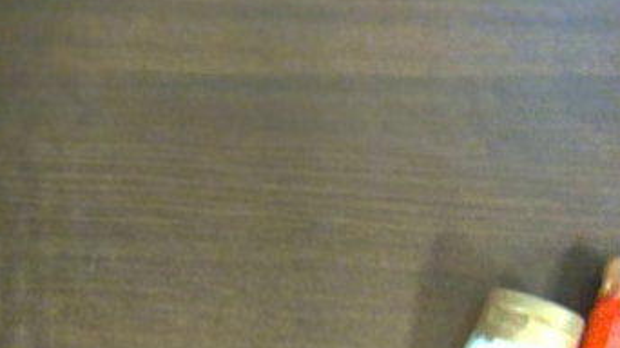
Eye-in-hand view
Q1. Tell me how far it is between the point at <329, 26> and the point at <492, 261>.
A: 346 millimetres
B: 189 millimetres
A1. B

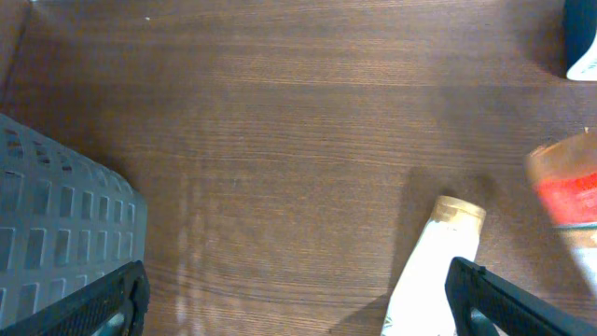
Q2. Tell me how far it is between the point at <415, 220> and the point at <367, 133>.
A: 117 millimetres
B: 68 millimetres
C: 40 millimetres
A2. A

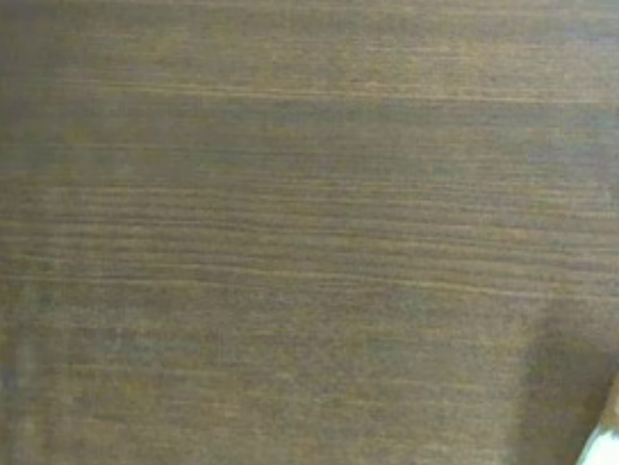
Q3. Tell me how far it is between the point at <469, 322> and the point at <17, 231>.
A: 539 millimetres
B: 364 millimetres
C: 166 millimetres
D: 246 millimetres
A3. D

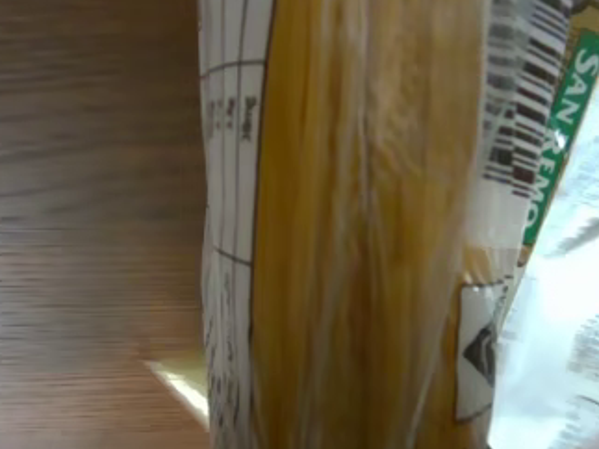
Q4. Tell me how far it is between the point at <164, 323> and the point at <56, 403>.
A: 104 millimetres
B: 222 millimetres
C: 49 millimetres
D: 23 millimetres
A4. C

